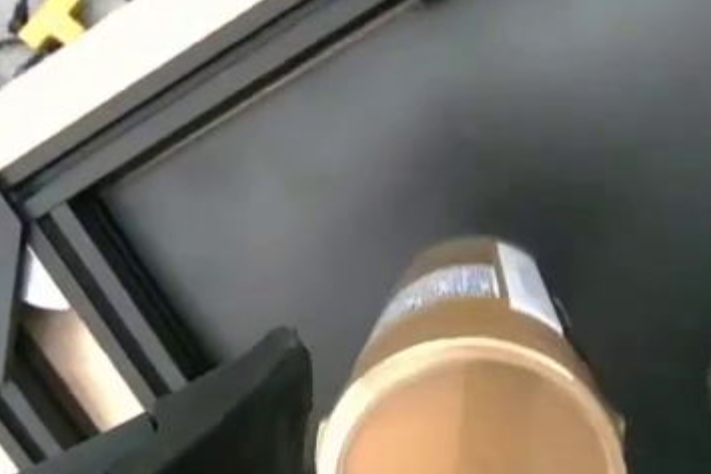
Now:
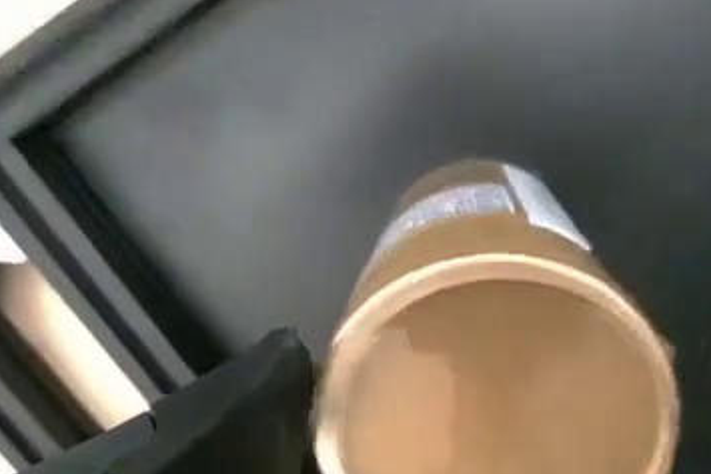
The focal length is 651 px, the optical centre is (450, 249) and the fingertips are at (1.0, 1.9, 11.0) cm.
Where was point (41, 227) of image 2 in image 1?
[85, 277]
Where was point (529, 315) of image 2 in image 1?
[503, 388]
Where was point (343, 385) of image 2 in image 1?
[344, 442]
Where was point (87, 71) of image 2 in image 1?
[137, 144]
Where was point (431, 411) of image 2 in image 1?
[419, 470]
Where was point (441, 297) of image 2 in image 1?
[431, 369]
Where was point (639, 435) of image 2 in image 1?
out of view
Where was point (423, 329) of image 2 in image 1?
[414, 395]
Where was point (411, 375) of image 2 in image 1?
[402, 435]
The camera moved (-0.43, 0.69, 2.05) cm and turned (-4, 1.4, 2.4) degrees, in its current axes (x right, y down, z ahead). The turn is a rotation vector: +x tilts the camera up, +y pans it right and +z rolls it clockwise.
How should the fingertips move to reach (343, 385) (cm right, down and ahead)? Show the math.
Match in image 1: (344, 442)
Lens distortion: small
Corrected for the turn = (344, 442) rotated by (4, -1.4, -2.4) degrees = (337, 399)
Disparity in y = 399 - 385 = 14 px
Pixels from centre = 399 - 249 = 150 px
Depth = (focal length * move down - pixels from centre * move ahead) / disparity = (651 * 0.69 - 150 * 2.05) / 14 = (449.19 - 307.5) / 14 = 141.69 / 14 = 10.1 cm
Right of the camera = (x - centre x) * depth / focal length = (343 - 450) * 10.1 / 651 = -1.7 cm
Down from the camera = (y - centre y) * depth / focal length = (385 - 249) * 10.1 / 651 = 2.1 cm
Offset = (right, down, depth) - fingertips = (-1.7, 2.1, 10.1) - (1.0, 1.9, 11.0) = (-2.7, 0.2, -0.9) cm
Between the fingers? maybe
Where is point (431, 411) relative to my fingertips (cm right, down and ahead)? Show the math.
Match in image 1: (419, 470)
Lens distortion: small
Corrected for the turn = (419, 470) rotated by (4, -1.4, -2.4) degrees = (412, 422)
Disparity in x = 412 - 431 = -19 px
Pixels from centre = 412 - 450 = -38 px
Depth = (focal length * move right - pixels from centre * move ahead) / disparity = (651 * (-0.43) - (-38) * 2.05) / (-19) = (-279.93 - (-77.9)) / (-19) = -202.03 / (-19) = 10.6 cm
Right of the camera = (x - centre x) * depth / focal length = (431 - 450) * 10.6 / 651 = -0.3 cm
Down from the camera = (y - centre y) * depth / focal length = (411 - 249) * 10.6 / 651 = 2.6 cm
Offset = (right, down, depth) - fingertips = (-0.3, 2.6, 10.6) - (1.0, 1.9, 11.0) = (-1.3, 0.7, -0.4) cm
Between the fingers? yes
